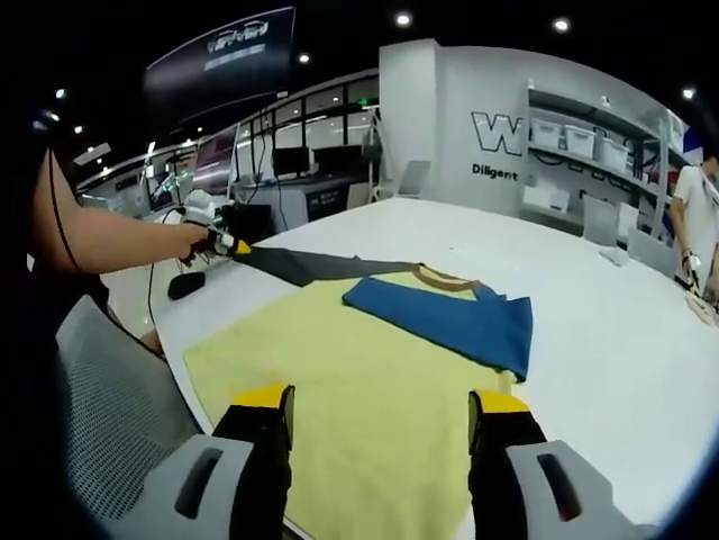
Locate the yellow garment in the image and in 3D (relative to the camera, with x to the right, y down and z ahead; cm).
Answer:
(337, 383), at (-3.8, 10.8, 23.6)

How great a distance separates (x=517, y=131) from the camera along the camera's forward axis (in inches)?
70.94

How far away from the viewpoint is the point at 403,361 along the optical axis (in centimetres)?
26.1

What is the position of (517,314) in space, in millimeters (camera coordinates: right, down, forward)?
(206, 46, 293)

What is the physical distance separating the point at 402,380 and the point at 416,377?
1.5cm

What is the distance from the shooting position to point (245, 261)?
0.51m

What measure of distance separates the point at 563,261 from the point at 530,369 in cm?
47.6

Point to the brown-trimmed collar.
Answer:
(446, 281)

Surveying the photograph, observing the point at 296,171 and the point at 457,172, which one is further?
the point at 296,171

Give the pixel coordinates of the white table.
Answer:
(629,327)

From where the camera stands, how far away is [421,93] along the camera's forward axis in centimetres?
192.4

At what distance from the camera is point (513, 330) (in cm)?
27.5

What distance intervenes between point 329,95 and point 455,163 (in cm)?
263.3

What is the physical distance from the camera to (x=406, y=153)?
2349mm

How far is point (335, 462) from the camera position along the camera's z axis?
157 millimetres

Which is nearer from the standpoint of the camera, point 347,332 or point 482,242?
point 347,332

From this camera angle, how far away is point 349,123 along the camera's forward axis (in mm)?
3217

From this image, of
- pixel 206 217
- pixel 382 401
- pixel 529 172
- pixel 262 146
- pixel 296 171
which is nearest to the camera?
pixel 382 401

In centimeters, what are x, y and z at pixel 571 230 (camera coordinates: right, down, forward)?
(206.7, -54.2, 179.1)

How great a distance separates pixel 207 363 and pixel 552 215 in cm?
227.2
